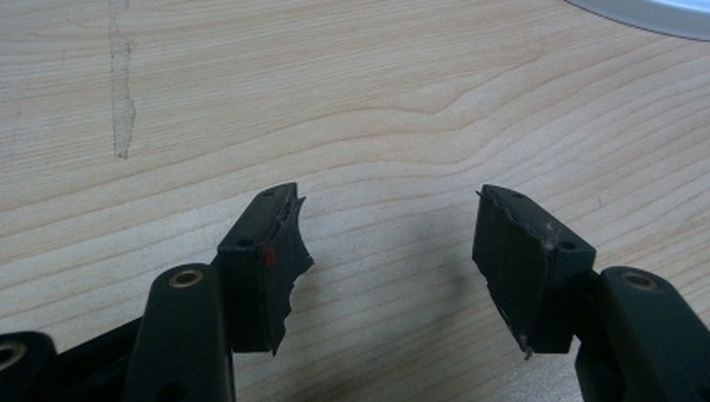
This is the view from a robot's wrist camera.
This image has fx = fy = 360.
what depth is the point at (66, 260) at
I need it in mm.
The depth is 121 mm.
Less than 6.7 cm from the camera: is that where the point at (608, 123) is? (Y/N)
N.
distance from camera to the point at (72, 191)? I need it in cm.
It's roughly 13.4 cm from the lens.
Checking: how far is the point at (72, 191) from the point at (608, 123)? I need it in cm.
About 20.9 cm, straight-line.
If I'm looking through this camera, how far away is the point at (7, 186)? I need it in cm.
Looks like 13.5 cm.
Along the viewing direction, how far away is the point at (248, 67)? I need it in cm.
The camera is 16.4 cm from the point at (248, 67).
